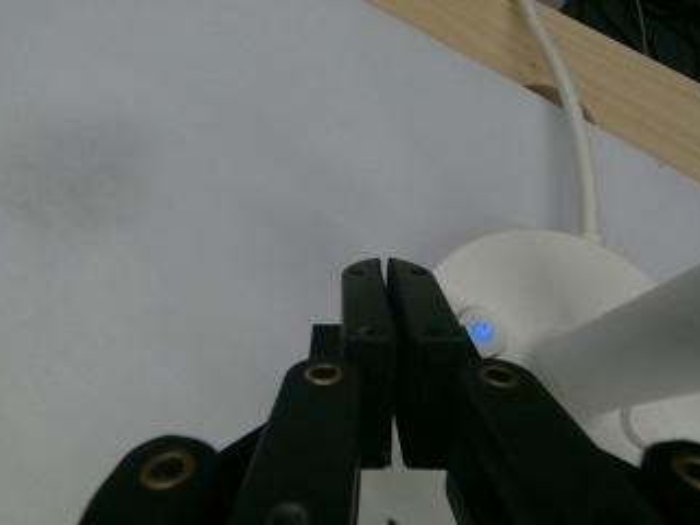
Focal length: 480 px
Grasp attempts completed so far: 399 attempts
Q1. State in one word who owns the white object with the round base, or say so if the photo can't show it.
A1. Unknown

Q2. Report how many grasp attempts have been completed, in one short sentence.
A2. 399 grasp attempts have been completed.

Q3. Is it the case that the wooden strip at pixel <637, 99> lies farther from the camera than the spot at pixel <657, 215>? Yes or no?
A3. Yes.

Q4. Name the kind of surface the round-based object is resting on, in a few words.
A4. A plain, pale flat surface

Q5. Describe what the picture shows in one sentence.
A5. A black two-fingered gripper is held over a pale surface beside a white round-based device with a glowing blue power symbol and a white cable, with a strip of light wood behind it.

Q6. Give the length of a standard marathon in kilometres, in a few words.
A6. About 42.2 kilometres

